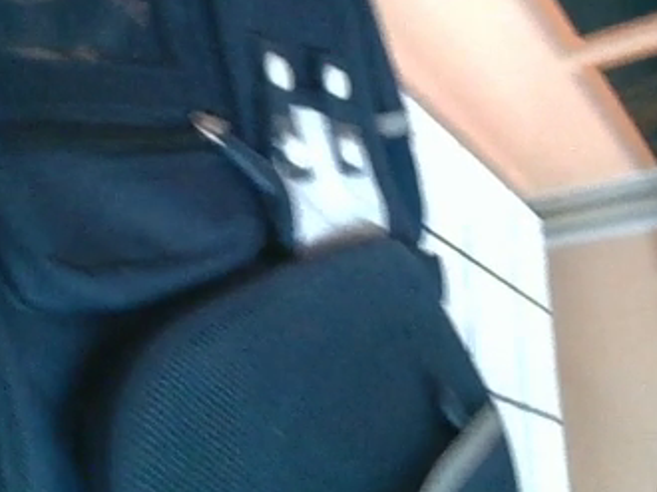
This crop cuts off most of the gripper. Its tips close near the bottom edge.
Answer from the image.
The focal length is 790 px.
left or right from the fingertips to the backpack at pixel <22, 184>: Left.
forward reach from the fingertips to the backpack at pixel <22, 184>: 0.114 metres.
